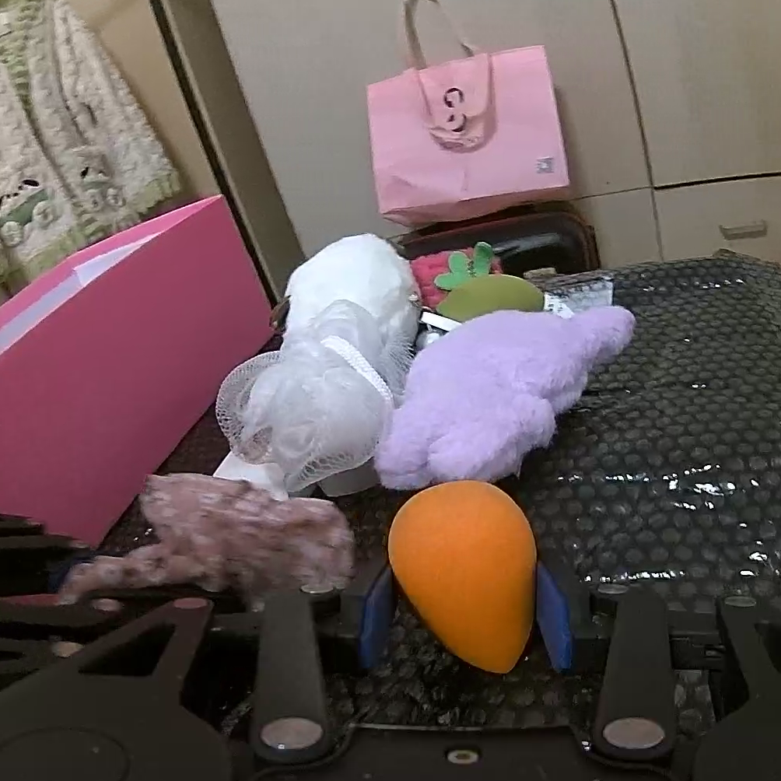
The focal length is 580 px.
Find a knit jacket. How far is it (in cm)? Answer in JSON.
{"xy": [35, 147], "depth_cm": 77.8}
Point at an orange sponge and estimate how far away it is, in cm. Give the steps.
Position in the image: (459, 541)
Edges: (423, 490), (524, 646)
Size in the image = sqrt((524 - 423)**2 + (646 - 490)**2) = 186 px
True size ~ 4.5 cm
Depth = focal length * true size / size in the image = 580 * 4.5 / 186 = 14.0 cm
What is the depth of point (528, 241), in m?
0.847
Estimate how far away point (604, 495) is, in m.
0.196
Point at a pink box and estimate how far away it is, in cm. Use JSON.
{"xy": [57, 404], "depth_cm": 23.2}
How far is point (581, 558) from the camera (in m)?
0.177
